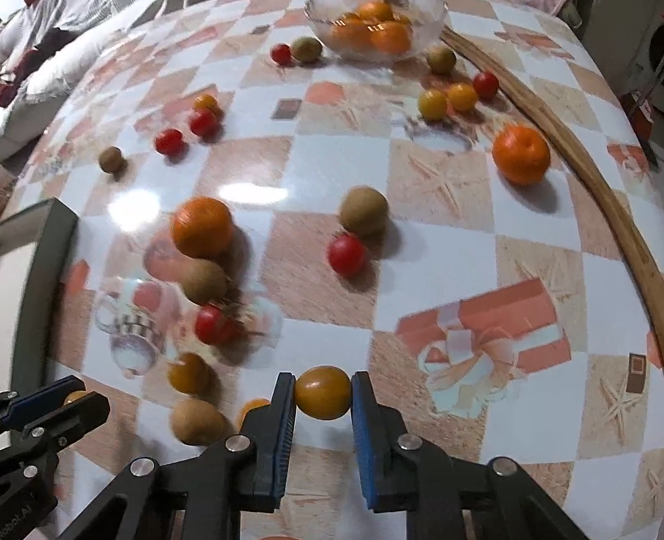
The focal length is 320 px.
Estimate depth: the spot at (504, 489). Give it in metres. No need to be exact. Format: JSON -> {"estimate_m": 0.05}
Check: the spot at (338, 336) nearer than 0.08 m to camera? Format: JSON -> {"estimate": false}
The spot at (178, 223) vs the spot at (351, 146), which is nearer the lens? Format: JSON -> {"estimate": "spot at (178, 223)"}
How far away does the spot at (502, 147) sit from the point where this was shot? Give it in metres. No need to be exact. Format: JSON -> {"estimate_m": 0.16}
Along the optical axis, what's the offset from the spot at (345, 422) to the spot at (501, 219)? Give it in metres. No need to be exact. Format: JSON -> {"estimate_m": 0.03}
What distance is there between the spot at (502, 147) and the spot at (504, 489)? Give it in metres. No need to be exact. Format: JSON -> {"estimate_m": 0.18}
